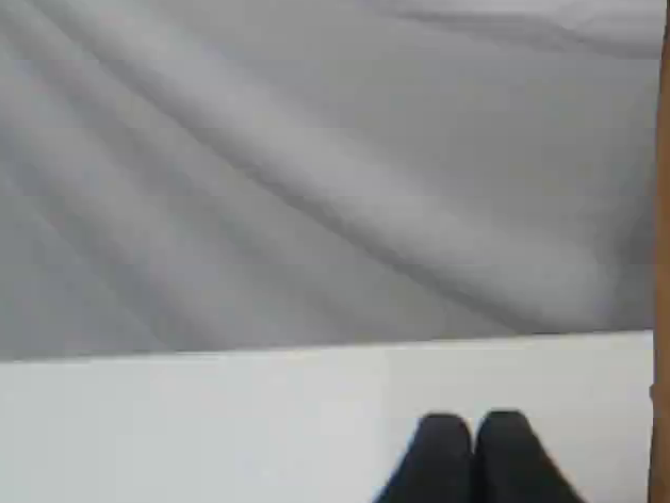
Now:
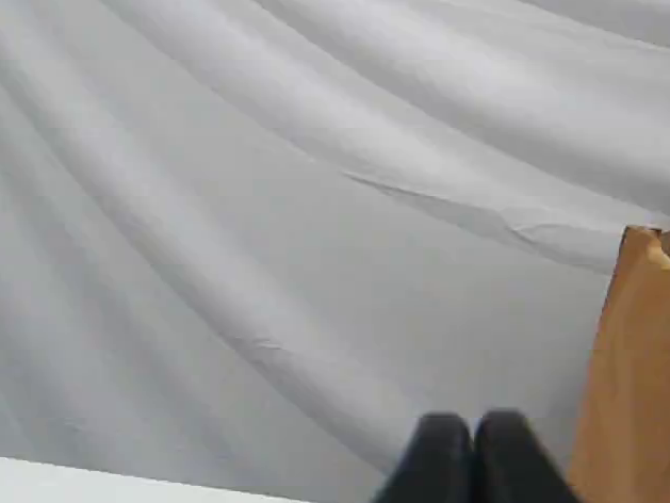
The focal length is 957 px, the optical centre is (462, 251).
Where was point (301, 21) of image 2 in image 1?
out of view
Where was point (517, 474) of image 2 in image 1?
on the gripper
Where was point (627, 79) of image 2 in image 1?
out of view
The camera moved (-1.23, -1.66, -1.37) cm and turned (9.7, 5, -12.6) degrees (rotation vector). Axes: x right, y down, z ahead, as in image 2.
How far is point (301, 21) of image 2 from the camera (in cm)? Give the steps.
Match in image 1: out of view, so can't triangulate
Depth ~ 114.0 cm
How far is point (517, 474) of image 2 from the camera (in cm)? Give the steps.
Match in image 1: it moves with the camera, so can't triangulate
Depth ~ 9.9 cm
